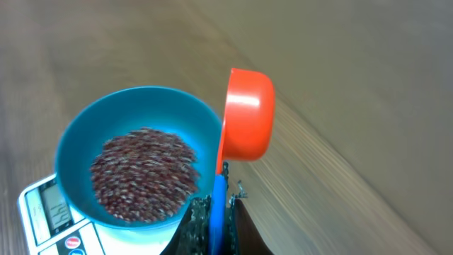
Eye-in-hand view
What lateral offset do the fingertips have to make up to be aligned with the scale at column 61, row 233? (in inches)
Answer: Left: 7.0 inches.
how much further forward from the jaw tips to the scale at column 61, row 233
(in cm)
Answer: Approximately 10.4 centimeters.
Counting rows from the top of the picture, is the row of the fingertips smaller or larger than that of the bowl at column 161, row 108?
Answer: Larger.
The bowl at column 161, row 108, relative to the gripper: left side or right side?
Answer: Left.
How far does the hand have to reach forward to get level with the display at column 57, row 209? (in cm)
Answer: Approximately 12.6 centimeters.
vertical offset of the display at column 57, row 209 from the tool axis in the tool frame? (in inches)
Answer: Down: 4.9 inches.
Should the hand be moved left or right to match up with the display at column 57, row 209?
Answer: Left.
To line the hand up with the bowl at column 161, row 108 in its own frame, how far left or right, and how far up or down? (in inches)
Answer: Left: 3.4 inches; down: 1.3 inches.
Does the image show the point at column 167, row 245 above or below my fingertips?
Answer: Below.
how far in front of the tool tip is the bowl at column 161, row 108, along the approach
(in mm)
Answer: Approximately 212 millimeters.
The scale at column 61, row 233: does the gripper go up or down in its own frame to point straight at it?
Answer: Down.
